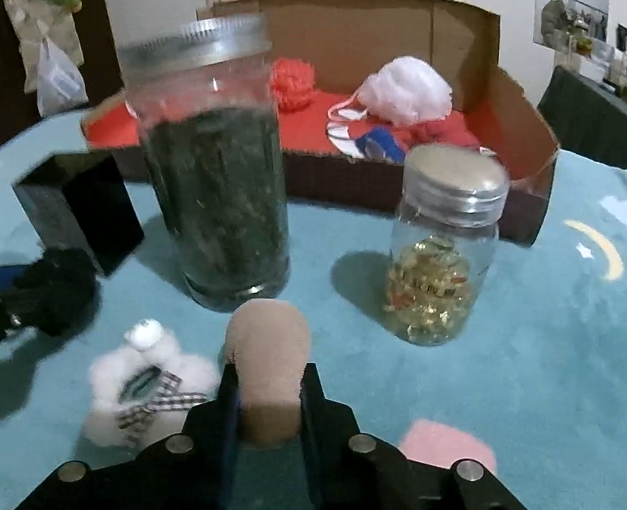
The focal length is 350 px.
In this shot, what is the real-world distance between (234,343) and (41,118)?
1.499 metres

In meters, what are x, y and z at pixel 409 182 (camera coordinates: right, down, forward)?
(0.034, -0.026, 0.122)

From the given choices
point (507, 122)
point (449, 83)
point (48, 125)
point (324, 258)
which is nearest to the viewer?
point (324, 258)

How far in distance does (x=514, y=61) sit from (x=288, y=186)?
119.0 cm

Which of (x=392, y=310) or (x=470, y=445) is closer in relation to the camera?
(x=470, y=445)

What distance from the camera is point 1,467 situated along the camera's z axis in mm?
92

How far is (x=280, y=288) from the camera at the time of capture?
0.575ft

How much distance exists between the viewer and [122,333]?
156mm

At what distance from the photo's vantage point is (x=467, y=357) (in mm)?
146

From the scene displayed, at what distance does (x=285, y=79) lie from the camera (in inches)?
13.56

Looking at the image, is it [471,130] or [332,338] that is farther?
[471,130]

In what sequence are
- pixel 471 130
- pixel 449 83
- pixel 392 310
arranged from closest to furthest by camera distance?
pixel 392 310, pixel 471 130, pixel 449 83

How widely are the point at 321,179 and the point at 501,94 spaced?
8.82 inches

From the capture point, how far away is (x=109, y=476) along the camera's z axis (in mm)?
60

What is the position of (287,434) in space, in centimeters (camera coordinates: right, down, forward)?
(-0.7, 5.5, 9.9)

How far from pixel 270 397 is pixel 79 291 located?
0.342 ft

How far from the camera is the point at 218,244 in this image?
0.142m

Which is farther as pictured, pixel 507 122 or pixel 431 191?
pixel 507 122

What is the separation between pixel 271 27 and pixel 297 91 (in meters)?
0.130

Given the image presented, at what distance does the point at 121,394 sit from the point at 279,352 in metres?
0.070

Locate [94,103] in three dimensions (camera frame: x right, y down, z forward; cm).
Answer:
(-96.4, -72.1, 129.0)

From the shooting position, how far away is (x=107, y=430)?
0.107 meters

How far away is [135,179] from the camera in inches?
10.77
